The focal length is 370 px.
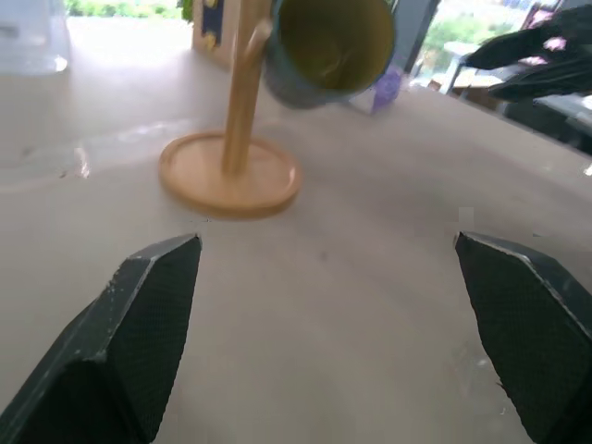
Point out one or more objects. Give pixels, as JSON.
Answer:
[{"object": "mug", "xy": [323, 46]}]

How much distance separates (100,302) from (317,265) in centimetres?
19.0

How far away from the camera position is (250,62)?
9.28 inches

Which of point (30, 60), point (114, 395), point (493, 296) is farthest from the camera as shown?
point (30, 60)

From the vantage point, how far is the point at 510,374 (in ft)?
0.250

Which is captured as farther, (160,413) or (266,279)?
(266,279)

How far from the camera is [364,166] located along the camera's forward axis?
37.4cm

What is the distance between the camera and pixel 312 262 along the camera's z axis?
248mm

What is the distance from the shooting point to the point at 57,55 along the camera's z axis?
15.58 inches

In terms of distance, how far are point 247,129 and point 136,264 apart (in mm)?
226

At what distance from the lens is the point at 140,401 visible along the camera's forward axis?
0.064 m

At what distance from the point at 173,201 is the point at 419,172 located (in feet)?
0.834

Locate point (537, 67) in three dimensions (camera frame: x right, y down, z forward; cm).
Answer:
(20.9, -13.7, 31.2)

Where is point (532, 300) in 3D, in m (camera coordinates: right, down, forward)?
(0.046, 0.015, 0.070)

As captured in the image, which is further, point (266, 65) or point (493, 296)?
point (266, 65)

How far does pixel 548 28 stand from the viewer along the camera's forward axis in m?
0.304

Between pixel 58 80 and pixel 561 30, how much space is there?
18.96 inches

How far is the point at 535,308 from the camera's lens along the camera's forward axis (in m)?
0.069
